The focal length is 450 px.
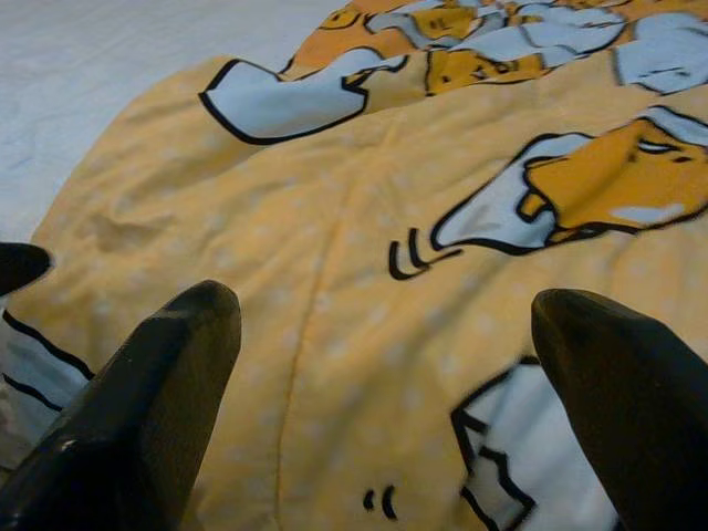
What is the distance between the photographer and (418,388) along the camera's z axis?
0.22 metres

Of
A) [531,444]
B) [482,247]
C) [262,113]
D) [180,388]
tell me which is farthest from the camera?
[262,113]

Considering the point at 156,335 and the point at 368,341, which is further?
the point at 368,341

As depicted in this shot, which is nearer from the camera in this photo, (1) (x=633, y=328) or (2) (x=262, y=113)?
(1) (x=633, y=328)

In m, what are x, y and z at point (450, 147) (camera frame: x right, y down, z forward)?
(0.072, -0.083, 0.327)

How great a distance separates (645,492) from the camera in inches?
2.71

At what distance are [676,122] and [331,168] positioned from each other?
0.895ft

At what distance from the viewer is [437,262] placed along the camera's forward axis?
0.811 feet

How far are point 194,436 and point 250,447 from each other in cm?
17.0

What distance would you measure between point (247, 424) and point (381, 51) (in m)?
0.41

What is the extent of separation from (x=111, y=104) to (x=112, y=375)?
1.500ft

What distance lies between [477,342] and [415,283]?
44 mm

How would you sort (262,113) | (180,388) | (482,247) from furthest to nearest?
(262,113)
(482,247)
(180,388)

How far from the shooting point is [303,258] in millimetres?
252

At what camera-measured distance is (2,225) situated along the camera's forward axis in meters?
0.31

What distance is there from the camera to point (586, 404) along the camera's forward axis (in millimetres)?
84

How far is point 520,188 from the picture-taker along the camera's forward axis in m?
0.29

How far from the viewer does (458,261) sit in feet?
0.81

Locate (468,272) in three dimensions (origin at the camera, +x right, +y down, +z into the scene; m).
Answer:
(0.063, 0.007, 0.243)

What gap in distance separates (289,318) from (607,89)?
0.37 metres

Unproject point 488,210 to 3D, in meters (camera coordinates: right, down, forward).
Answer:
(0.083, -0.030, 0.273)

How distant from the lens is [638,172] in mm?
304

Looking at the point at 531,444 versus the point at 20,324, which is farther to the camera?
the point at 20,324
